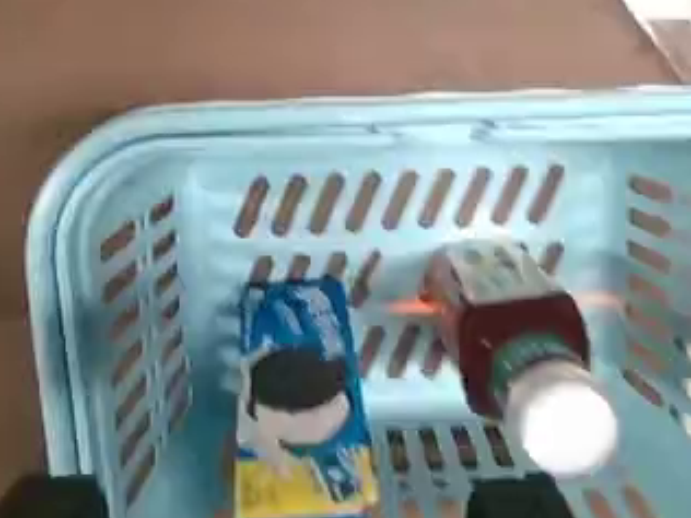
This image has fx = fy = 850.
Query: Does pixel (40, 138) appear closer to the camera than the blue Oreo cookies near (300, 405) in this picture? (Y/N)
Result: N.
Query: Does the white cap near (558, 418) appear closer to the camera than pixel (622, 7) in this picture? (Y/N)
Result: Y.
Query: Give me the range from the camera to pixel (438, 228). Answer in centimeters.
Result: 50.7 cm from the camera.
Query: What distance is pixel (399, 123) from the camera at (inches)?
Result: 12.6 in from the camera.
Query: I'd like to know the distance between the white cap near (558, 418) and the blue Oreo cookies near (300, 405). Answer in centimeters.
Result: I'd say 12.8 cm.
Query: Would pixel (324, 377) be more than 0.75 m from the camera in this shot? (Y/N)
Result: N.
